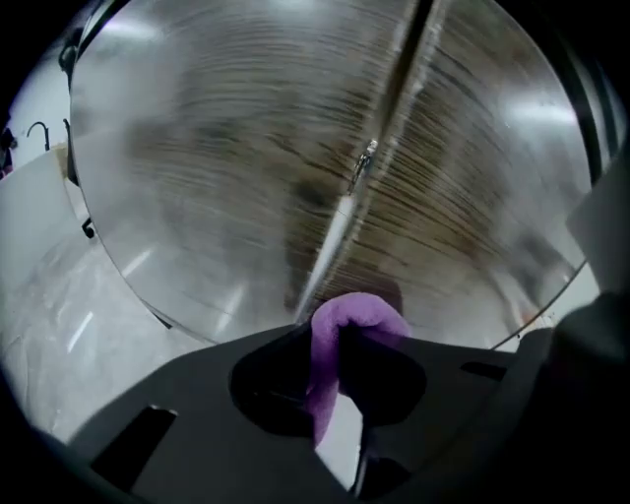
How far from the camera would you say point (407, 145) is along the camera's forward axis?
0.046 m
